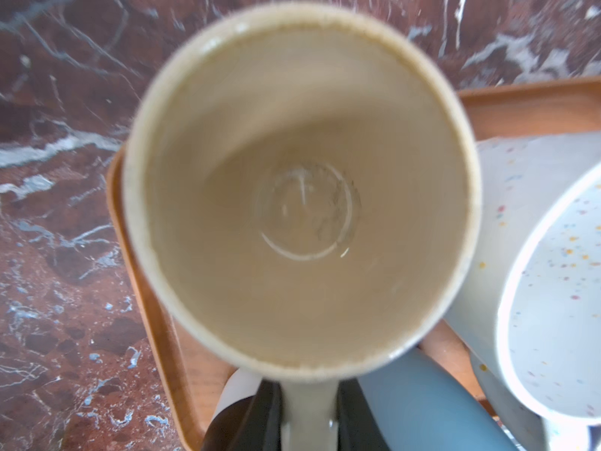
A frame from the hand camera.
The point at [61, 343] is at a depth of 173 millimetres.
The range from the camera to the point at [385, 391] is 140 millimetres.
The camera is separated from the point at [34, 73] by 136 millimetres.
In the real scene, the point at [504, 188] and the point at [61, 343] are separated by 254 millimetres, point to point.
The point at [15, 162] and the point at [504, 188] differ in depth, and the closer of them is the point at [504, 188].
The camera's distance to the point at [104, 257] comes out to 161 millimetres.
